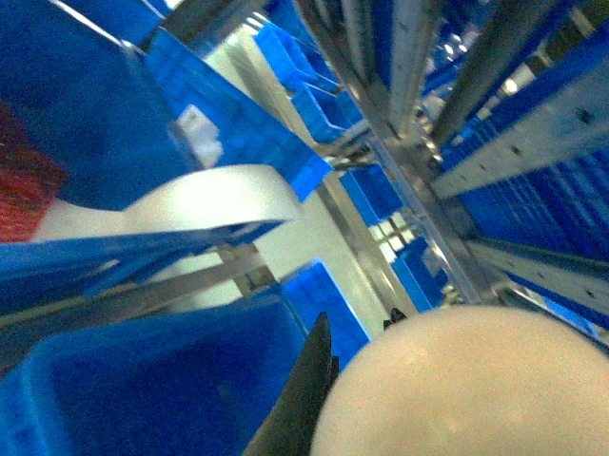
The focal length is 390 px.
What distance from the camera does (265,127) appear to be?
551 mm

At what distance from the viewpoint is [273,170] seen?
1.862ft

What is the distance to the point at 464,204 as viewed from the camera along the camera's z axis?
29.21 inches

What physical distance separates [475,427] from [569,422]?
0.051 ft

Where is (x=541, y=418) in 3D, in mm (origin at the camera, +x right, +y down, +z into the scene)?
(39, 31, 65)

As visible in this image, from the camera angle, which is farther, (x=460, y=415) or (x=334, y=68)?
(x=334, y=68)

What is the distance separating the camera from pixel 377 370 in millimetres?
78

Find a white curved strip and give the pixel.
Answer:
(209, 199)

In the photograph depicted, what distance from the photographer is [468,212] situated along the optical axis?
0.75 metres

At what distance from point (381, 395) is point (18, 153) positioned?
0.58 m

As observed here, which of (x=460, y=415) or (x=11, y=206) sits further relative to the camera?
(x=11, y=206)

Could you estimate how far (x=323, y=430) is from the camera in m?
0.07

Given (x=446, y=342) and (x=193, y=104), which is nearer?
(x=446, y=342)

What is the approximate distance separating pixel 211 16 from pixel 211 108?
371mm

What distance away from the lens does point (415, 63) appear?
0.50m

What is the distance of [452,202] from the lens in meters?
0.75

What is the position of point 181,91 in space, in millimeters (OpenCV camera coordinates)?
(-210, -232, 605)
